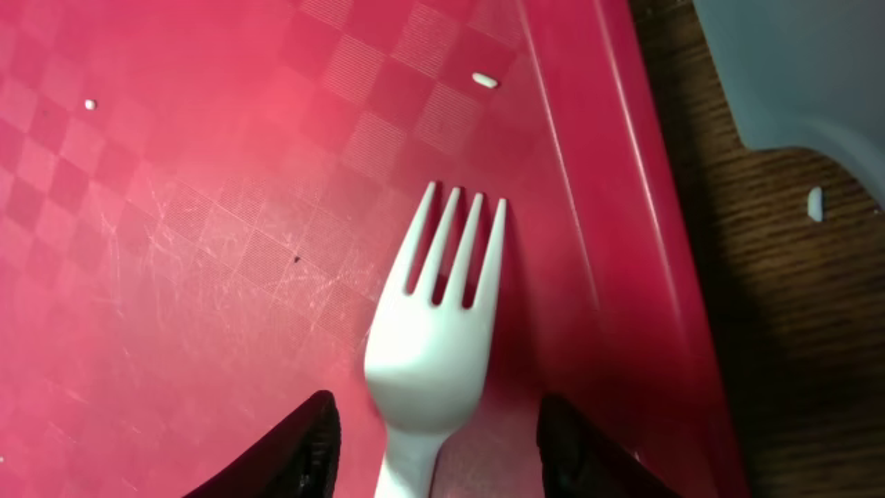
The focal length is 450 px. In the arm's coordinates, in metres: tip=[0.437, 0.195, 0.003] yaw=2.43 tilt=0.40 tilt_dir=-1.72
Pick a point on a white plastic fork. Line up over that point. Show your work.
White plastic fork: at (436, 318)
Spot straight below the gripper: (437, 412)
Error right in the picture: about 0.001 m
Error up in the picture: about 0.021 m
Picture right, in the arm's axes = (cos(yaw), sin(yaw)) = (cos(2.43), sin(2.43)) = (-0.757, 0.653)
Picture up, in the arm's axes = (-sin(yaw), cos(yaw)) = (-0.653, -0.757)
Move = error right * picture right + error up * picture up = 0.001 * (-0.757, 0.653) + 0.021 * (-0.653, -0.757) = (-0.014, -0.015) m
New position = tip + move = (0.437, 0.195) + (-0.014, -0.015) = (0.423, 0.180) m
Distance to move = sqrt((-0.014)^2 + (-0.015)^2) = 0.021 m
Lined up before moving (within 0.02 m)? 0.021 >= 0.02, so no
